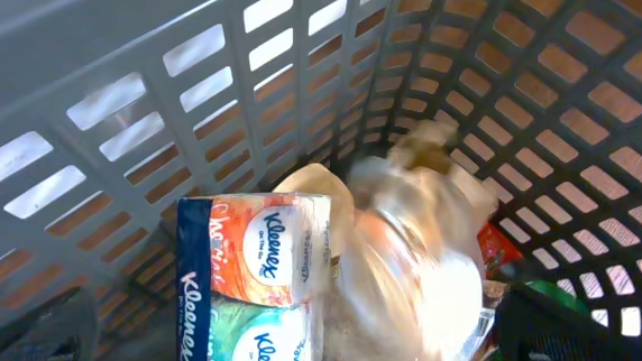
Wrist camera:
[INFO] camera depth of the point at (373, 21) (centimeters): 21
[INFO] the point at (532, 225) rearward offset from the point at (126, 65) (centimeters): 18
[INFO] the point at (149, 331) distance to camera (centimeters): 28
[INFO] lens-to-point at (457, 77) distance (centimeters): 26
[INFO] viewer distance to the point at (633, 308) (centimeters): 24
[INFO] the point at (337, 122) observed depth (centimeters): 27
